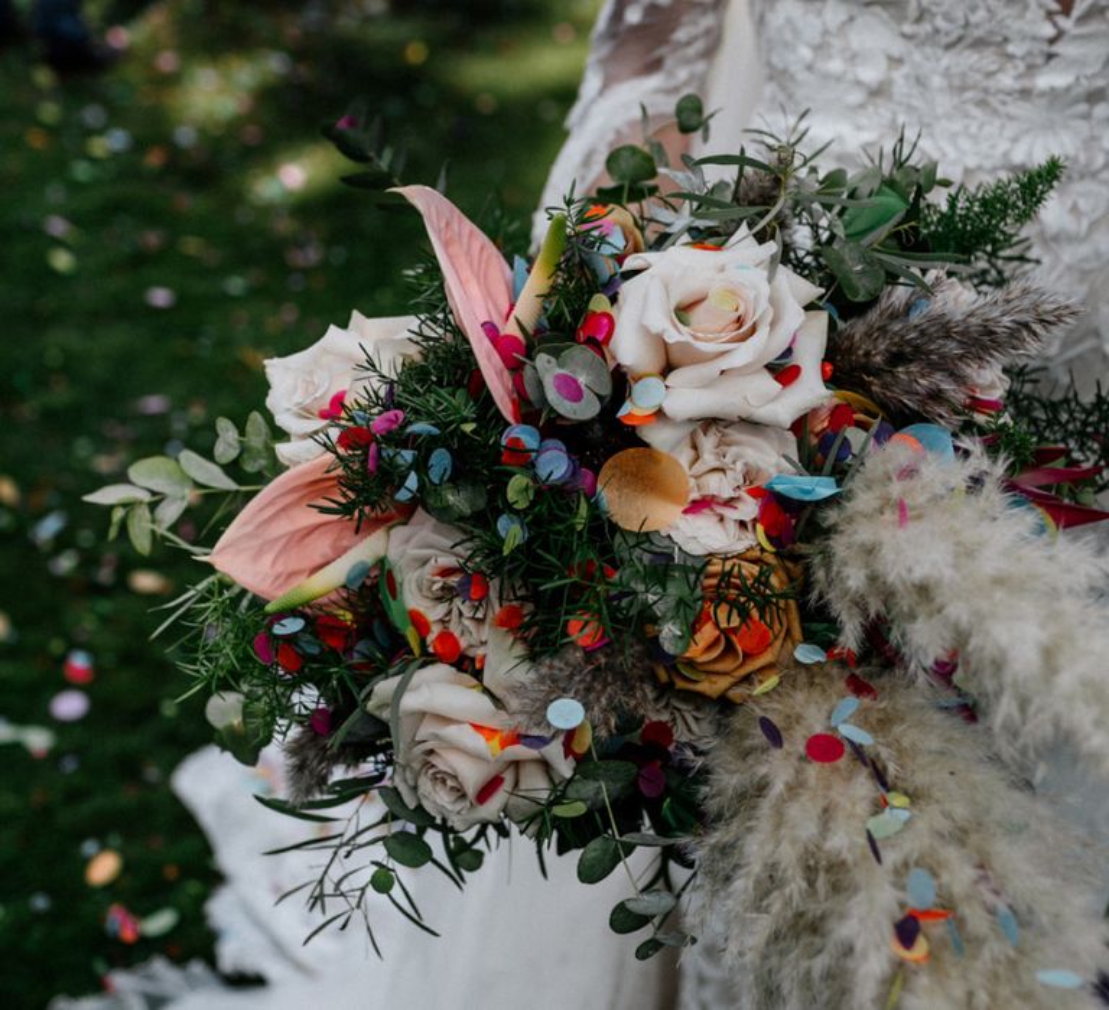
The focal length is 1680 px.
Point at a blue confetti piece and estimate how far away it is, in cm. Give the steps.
Position in the image: (802, 486)
Endpoints: (763, 485), (838, 489)
Apparent span = √((838 − 763)² + (489 − 485)²) = 75 px
Actual span ≈ 3.0 cm
Distance from the camera = focal length × actual span / apparent span = 1680 × 3.0 / 75 = 67.2 cm
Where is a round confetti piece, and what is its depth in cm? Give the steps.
Position in the image: (644, 489)
Endpoints: (598, 475), (688, 502)
Apparent span = √((688 − 598)² + (502 − 475)²) = 94 px
Actual span ≈ 3.8 cm
Distance from the camera = focal length × actual span / apparent span = 1680 × 3.8 / 94 = 67.9 cm
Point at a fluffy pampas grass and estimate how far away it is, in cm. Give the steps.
Position in the image: (940, 344)
Endpoints: (836, 375), (1073, 306)
Apparent span = √((1073 − 836)² + (375 − 306)²) = 247 px
Actual span ≈ 10.2 cm
Distance from the camera = focal length × actual span / apparent span = 1680 × 10.2 / 247 = 69.4 cm
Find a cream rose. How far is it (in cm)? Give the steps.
Position in the image: (722, 334)
Endpoints: (624, 287), (823, 383)
Apparent span = √((823 − 624)² + (383 − 287)²) = 221 px
Actual span ≈ 8.9 cm
Distance from the camera = focal length × actual span / apparent span = 1680 × 8.9 / 221 = 67.7 cm
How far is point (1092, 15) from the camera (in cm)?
82.4
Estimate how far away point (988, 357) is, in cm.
68.9
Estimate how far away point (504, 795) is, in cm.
71.0
